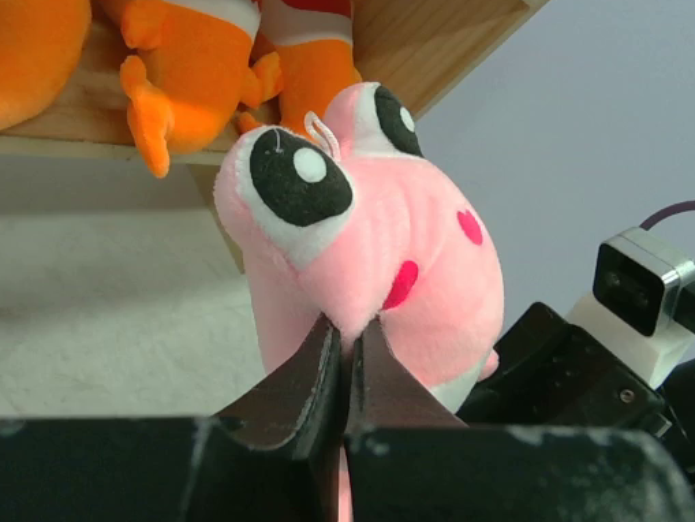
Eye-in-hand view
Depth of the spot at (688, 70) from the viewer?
70.1 centimeters.
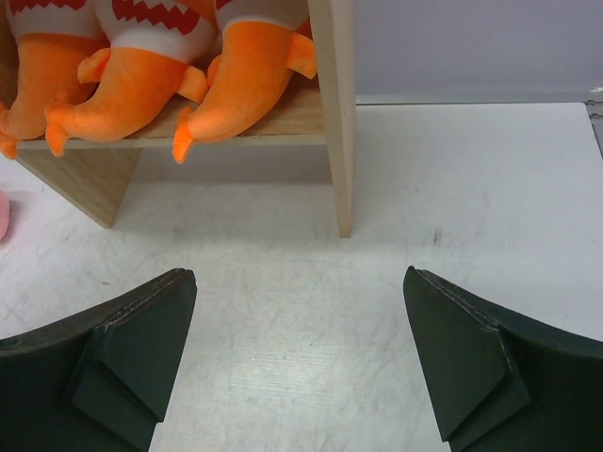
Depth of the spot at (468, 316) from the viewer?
9.4 centimeters.
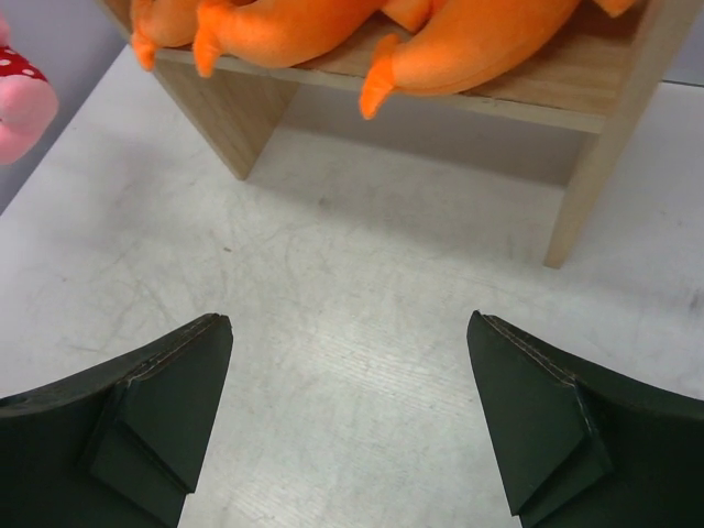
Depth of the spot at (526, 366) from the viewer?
10.1 centimeters.
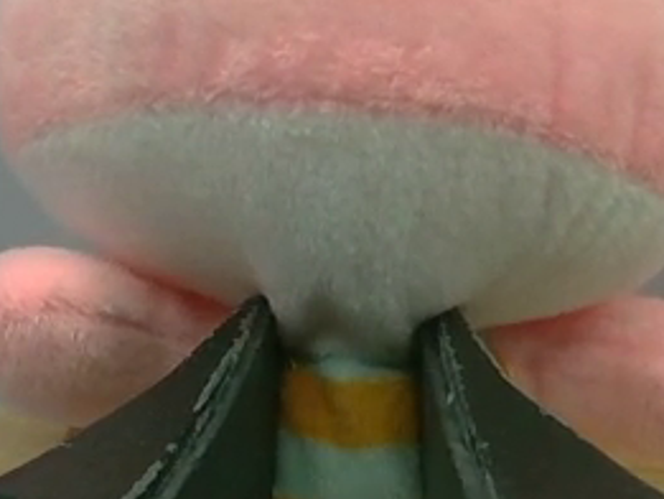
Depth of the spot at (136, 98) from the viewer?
12.6 centimeters.
